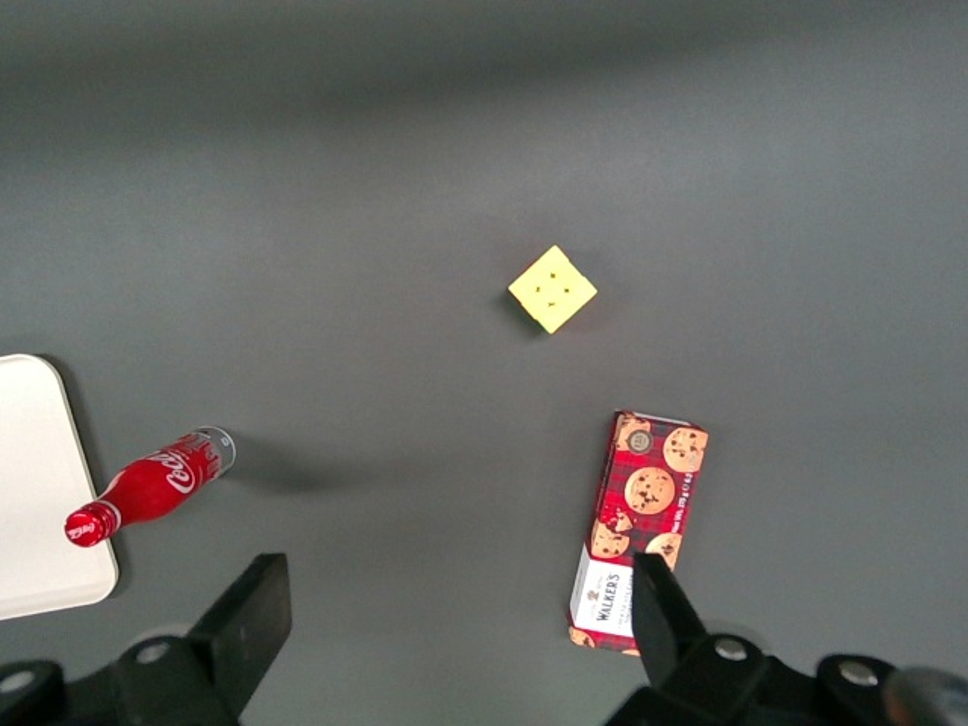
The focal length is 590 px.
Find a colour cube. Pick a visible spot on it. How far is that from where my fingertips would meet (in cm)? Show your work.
Where the fingertips would meet: at (454, 563), depth ~ 15.5 cm
Colour cube: at (552, 289), depth ~ 51.2 cm
Forward = object depth - fingertip depth = 51.2 - 15.5 = 35.7 cm
Right of the fingertips ~ 6.4 cm
Down from the fingertips ~ -11.8 cm
Distance = sqrt(forward**2 + right**2 + down**2) = sqrt(35.7**2 + 6.4**2 + (-11.8)**2) = 38.1 cm
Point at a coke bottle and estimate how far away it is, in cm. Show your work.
Pixel: (148, 487)
Edges: (135, 460), (164, 517)
Span in pixels = sqrt((164 - 135)**2 + (517 - 460)**2) = 64 px
Actual span ~ 5.2 cm
Depth = focal length * actual span / span in pixels = 590 * 5.2 / 64 = 47.9 cm
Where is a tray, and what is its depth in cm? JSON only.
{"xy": [38, 501], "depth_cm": 59.6}
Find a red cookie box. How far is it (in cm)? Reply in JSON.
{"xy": [639, 524], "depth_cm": 56.1}
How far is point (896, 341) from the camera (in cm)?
57.8
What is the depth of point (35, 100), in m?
0.54
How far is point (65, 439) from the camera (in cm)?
58.6
